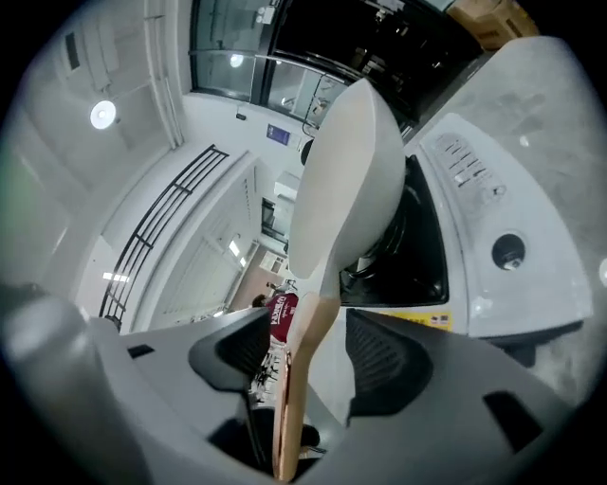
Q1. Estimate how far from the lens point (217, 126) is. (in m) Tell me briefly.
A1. 2.16 meters from the camera.

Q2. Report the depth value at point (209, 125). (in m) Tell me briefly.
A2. 2.15 meters from the camera.

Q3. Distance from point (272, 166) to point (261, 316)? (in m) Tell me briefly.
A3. The distance is about 3.34 meters.

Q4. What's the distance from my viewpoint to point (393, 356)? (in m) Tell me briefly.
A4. 0.06 meters from the camera.

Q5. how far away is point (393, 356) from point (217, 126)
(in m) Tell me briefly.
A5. About 3.71 meters, straight-line.

